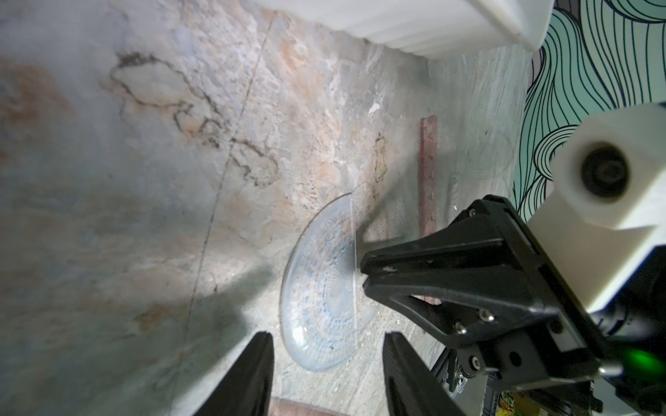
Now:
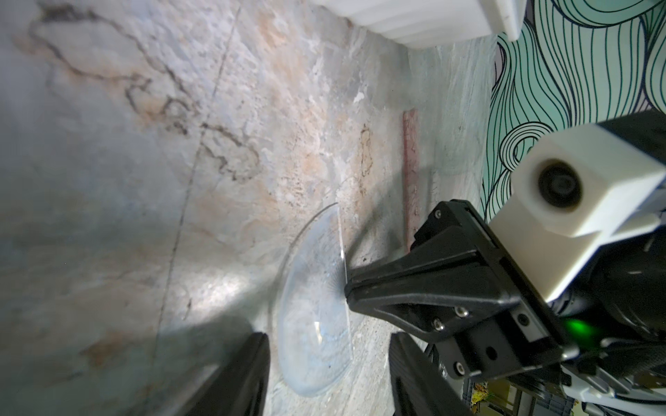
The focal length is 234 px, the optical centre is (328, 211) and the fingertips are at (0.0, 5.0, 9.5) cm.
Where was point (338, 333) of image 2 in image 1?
[344, 319]
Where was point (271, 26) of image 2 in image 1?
[292, 51]
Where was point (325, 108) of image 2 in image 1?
[341, 120]
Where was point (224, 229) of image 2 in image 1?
[246, 227]
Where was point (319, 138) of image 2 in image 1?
[334, 147]
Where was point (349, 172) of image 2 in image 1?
[362, 178]
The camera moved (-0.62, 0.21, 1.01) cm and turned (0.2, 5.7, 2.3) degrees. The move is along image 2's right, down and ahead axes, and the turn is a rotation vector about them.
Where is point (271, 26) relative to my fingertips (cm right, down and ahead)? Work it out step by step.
Same point in image 1: (292, 51)
Lens distortion: small
Without the rotation = (292, 51) rotated by (-0.2, -5.7, -2.3) degrees = (261, 51)
Shift in y = 51 - 26 = 25 px
Pixels from centre = 51 - 211 = -160 px
Depth = (focal length × move down - pixels from centre × move ahead) / shift = (234 × 0.21 - (-160) × 1.01) / 25 = (49.14 - (-161.6)) / 25 = 210.74 / 25 = 8.4 cm
Right of the camera ≈ -2.0 cm
Down from the camera ≈ -6.3 cm
From the fingertips = (right, down, depth) - fingertips = (-2.0, -6.3, 8.4) - (0.0, 5.0, 9.5) = (-2.0, -11.3, -1.1) cm
Between the fingers? no
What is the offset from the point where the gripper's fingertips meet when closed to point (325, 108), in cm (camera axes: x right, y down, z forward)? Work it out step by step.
Same point in image 1: (341, 120)
Lens distortion: small
Without the rotation = (341, 120) rotated by (-0.2, -5.7, -2.3) degrees = (314, 121)
Shift in y = 121 - 108 = 13 px
Pixels from centre = 121 - 211 = -90 px
Depth = (focal length × move down - pixels from centre × move ahead) / shift = (234 × 0.21 - (-90) × 1.01) / 13 = (49.14 - (-90.9)) / 13 = 140.04 / 13 = 10.8 cm
Right of the camera ≈ -0.1 cm
Down from the camera ≈ -4.5 cm
From the fingertips = (right, down, depth) - fingertips = (-0.1, -4.5, 10.8) - (0.0, 5.0, 9.5) = (-0.1, -9.5, 1.3) cm
Between the fingers? no
